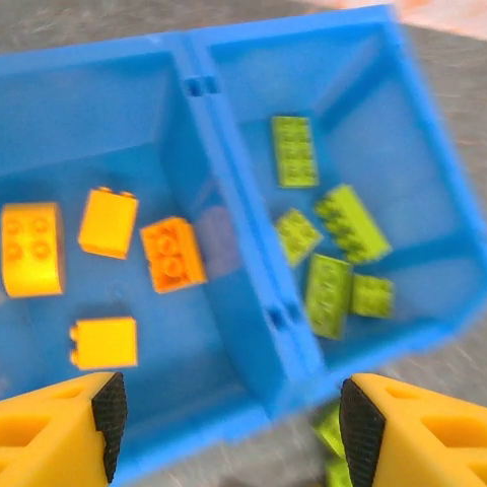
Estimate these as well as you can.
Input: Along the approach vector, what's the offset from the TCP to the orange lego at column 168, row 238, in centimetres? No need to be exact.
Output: 19 cm.
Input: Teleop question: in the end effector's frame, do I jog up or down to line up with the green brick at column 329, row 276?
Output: Down.
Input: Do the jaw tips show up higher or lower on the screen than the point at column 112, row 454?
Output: Higher.
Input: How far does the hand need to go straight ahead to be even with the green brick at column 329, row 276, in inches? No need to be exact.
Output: 9 in.
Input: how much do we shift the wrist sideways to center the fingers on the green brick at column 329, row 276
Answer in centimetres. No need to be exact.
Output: Right: 8 cm.
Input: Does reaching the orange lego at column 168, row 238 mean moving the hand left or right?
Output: Left.
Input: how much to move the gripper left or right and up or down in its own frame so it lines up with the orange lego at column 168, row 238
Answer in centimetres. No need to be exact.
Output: Left: 5 cm, down: 5 cm.
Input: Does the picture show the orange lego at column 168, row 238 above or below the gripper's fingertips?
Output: Above.
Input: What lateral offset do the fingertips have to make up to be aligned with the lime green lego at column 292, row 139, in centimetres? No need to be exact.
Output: Right: 5 cm.
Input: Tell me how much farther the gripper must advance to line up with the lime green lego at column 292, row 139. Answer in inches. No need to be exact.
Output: 11 in.
